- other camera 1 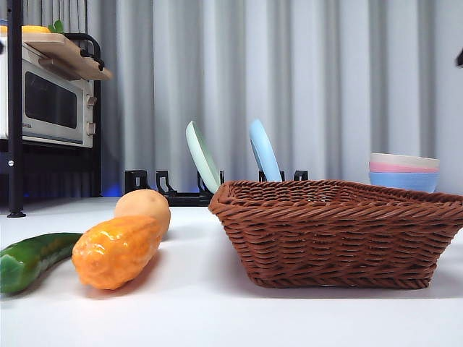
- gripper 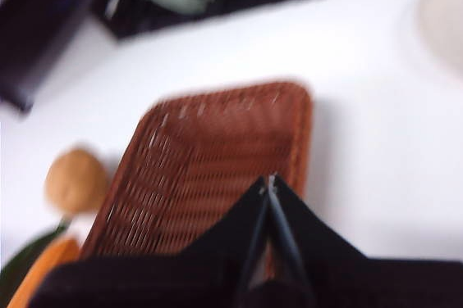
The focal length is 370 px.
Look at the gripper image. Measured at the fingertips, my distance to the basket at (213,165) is 27.6 cm.
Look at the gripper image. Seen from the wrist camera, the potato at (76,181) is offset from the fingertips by 20.0 cm left.
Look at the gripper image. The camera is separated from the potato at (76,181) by 38.3 cm.
